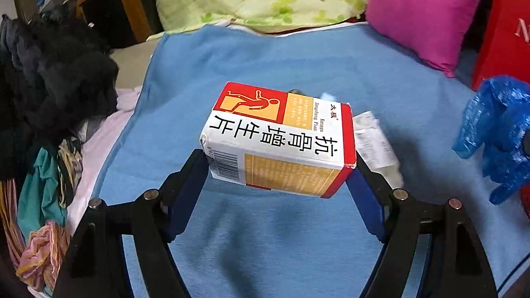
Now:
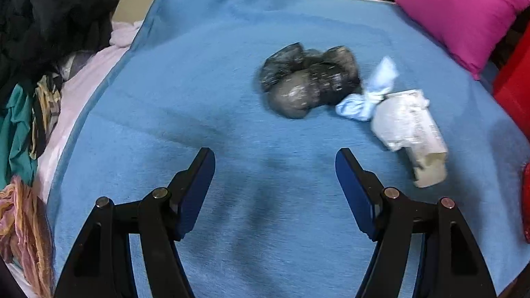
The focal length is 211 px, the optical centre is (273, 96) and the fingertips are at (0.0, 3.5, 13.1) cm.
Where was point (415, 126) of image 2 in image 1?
[362, 147]
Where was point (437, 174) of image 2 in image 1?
[394, 183]
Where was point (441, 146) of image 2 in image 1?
[391, 159]
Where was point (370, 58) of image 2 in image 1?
[335, 89]
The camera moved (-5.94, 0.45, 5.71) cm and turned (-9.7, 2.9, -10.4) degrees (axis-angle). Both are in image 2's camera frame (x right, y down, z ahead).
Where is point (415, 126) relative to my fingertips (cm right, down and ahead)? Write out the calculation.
Same point in image 1: (362, 147)
Lens distortion: too large to triangulate
Depth by eye ≈ 18.2 cm
Right of the camera ≈ 14.8 cm
Down from the camera ≈ 3.1 cm
Offset = (right, down, depth) - fingertips = (14.8, 3.1, 18.2) - (0.0, 3.5, 13.1) = (14.8, -0.4, 5.1) cm
If I closed now, would that point be between the fingertips? no
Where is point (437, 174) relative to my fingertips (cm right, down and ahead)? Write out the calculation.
Same point in image 1: (394, 183)
Lens distortion: too large to triangulate
Depth by eye ≈ 16.2 cm
Right of the camera ≈ 17.5 cm
Down from the camera ≈ 8.3 cm
Offset = (right, down, depth) - fingertips = (17.5, 8.3, 16.2) - (0.0, 3.5, 13.1) = (17.5, 4.8, 3.1) cm
If I closed now, would that point be between the fingertips? no
